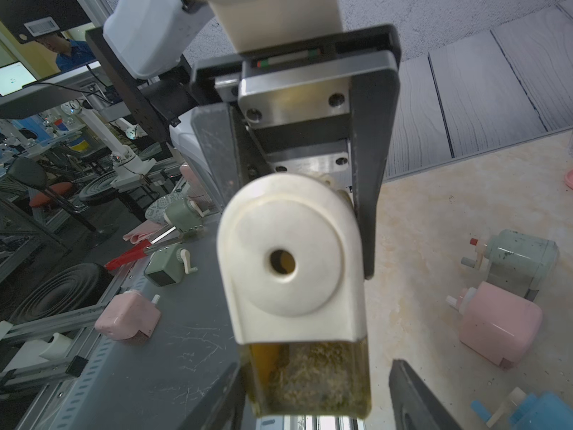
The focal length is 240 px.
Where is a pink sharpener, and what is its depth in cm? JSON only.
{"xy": [128, 320], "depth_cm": 43.1}
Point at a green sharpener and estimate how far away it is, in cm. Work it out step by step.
Pixel: (168, 266)
Endpoints: (159, 249), (176, 283)
Apparent size = sqrt((176 - 159)**2 + (283 - 249)**2) = 38 px
True size ~ 8.6 cm
Depth = focal length * true size / apparent size = 240 * 8.6 / 38 = 54.3 cm
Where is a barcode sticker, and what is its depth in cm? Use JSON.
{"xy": [44, 25], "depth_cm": 47.1}
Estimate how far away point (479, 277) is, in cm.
37.2
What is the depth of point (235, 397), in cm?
8.0
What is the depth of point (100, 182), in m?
1.327
